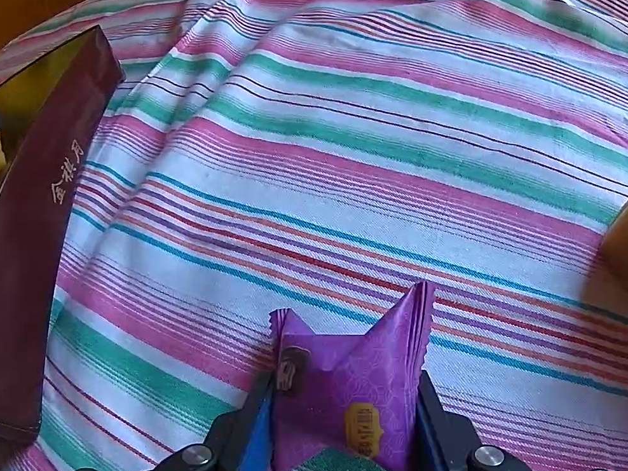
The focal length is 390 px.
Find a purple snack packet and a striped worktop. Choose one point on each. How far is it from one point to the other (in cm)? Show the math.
Purple snack packet: at (349, 393), depth ~ 9.4 cm
Striped worktop: at (406, 138), depth ~ 17.9 cm
Offset in the image plane ~ 10.0 cm
Depth offset = 17.9 - 9.4 = 8.5 cm
Straight-line distance = sqrt(offset in the image plane**2 + depth offset**2) = sqrt(10.0**2 + 8.5**2) = 13.1 cm
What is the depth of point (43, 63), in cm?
20.9
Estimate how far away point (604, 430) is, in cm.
11.2
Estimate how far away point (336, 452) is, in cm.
11.9
